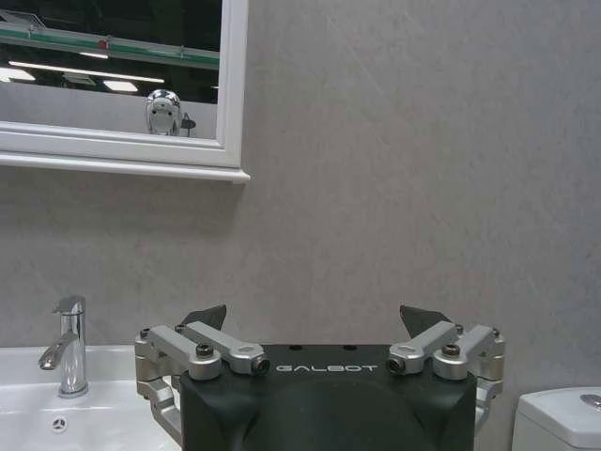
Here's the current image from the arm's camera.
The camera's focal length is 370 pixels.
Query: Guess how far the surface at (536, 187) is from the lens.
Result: 0.922 m
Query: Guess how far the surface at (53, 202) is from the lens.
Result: 0.710 m
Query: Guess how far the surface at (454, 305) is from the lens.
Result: 0.931 m
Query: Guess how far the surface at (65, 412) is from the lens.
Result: 0.649 m
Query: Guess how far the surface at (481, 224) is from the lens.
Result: 0.906 m
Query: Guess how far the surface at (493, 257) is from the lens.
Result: 0.931 m
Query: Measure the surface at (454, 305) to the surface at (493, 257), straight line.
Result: 0.160 m
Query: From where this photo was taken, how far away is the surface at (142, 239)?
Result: 0.749 m
